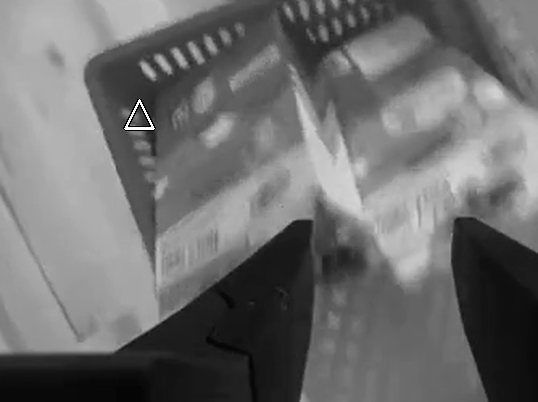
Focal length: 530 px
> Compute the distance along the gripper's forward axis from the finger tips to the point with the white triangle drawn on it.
12.4 cm
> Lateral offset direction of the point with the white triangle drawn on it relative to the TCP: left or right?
Left
